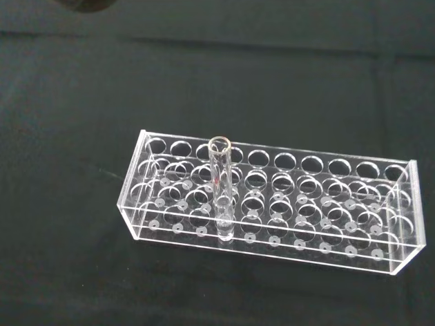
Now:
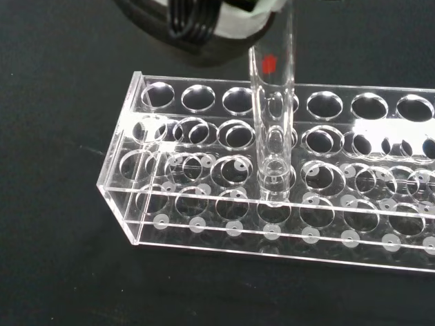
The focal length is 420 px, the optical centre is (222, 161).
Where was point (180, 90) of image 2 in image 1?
[170, 143]
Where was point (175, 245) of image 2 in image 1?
[162, 241]
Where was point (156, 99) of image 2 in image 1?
[155, 148]
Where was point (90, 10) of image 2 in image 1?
[107, 61]
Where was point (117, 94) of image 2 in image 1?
[126, 132]
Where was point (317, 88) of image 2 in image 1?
[255, 147]
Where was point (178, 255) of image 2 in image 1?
[164, 248]
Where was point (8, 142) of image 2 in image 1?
[49, 164]
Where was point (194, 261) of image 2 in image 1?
[174, 252]
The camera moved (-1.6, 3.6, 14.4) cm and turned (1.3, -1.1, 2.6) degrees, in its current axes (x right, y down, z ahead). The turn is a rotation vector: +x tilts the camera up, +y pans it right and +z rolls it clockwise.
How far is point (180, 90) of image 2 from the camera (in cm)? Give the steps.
In image 1: (170, 143)
Lens distortion: small
Without the rotation = (170, 143) rotated by (-1.3, 1.1, -2.6) degrees = (178, 155)
Shift in y = 155 − 90 = 65 px
Pixels from centre = 155 − 161 = -6 px
Depth = (focal length × move down − pixels from centre × move ahead) ÷ shift = (420 × 3.6 − (-6) × 14.4) ÷ 65 = (1512 − (-86.4)) ÷ 65 = 1598.4 ÷ 65 = 24.6 cm
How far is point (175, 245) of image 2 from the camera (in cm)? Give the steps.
In image 1: (162, 241)
Lens distortion: small
Without the rotation = (162, 241) rotated by (-1.3, 1.1, -2.6) degrees = (174, 253)
Shift in y = 253 − 245 = 8 px, too small to triangulate
Depth by eye ≈ 26.8 cm
